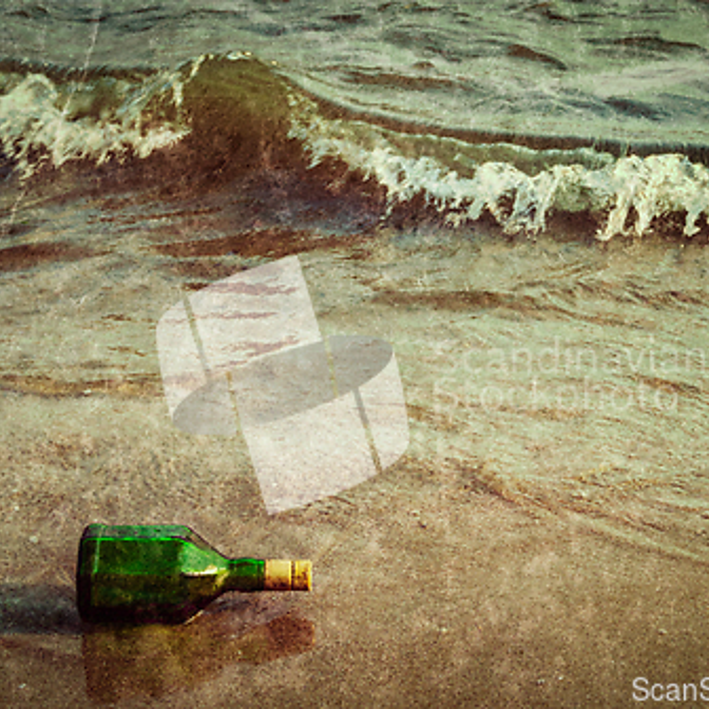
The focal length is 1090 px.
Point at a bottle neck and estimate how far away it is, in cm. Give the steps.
Location: (228, 577)
Edge pixels: (193, 583), (262, 570)
Apparent size = √((262 - 193)² + (583 - 570)²) = 70 px
Physical size ≈ 7.1 cm
Distance from the camera = focal length · physical size / apparent size = 1090 · 7.1 / 70 = 110.6 cm
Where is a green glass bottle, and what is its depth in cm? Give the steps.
Location: (167, 575)
Edge pixels: (77, 575), (311, 575)
Apparent size = 311 - 77 = 234 px
Physical size ≈ 23.2 cm
Distance from the camera = focal length · physical size / apparent size = 1090 · 23.2 / 234 = 108.1 cm
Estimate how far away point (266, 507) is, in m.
1.269
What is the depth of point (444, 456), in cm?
136.8
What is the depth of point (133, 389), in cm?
150.3
